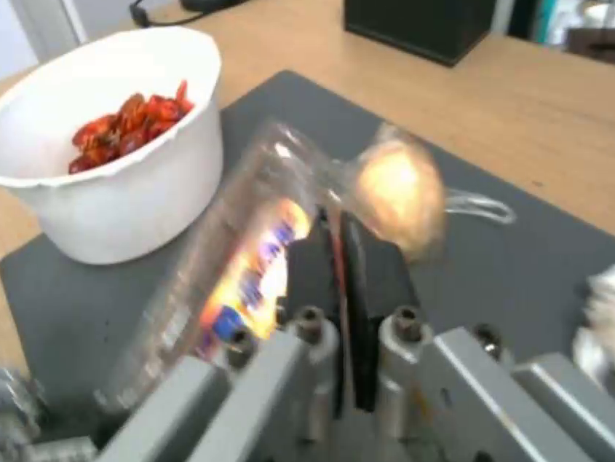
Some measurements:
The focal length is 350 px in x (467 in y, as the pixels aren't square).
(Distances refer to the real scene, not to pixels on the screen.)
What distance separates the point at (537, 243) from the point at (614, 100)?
Close to 21.9 centimetres.
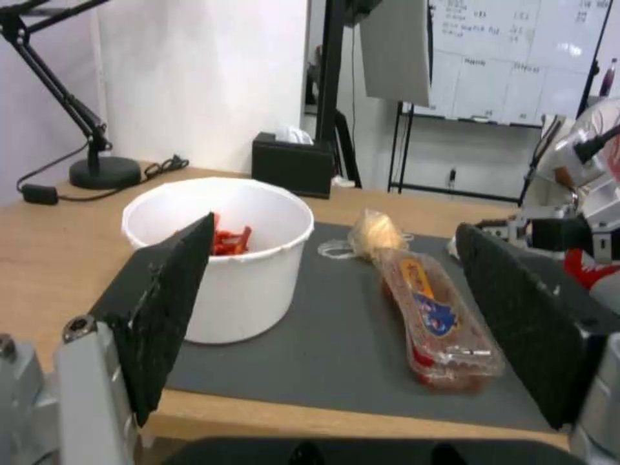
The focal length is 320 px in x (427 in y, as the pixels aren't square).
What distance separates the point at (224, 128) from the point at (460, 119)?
Close to 264.1 centimetres.
